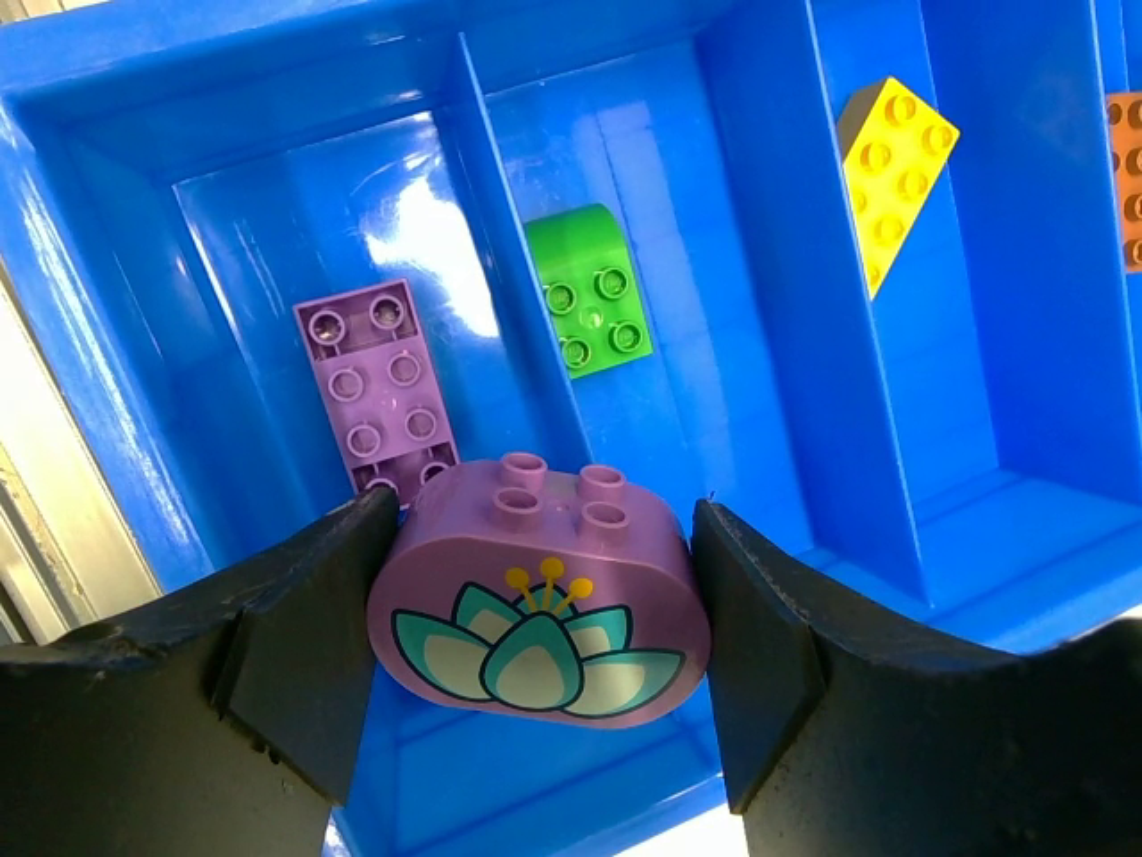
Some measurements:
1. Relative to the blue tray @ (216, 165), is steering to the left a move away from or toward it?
Toward.
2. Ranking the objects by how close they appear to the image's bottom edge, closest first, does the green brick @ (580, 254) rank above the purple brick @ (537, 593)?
No.
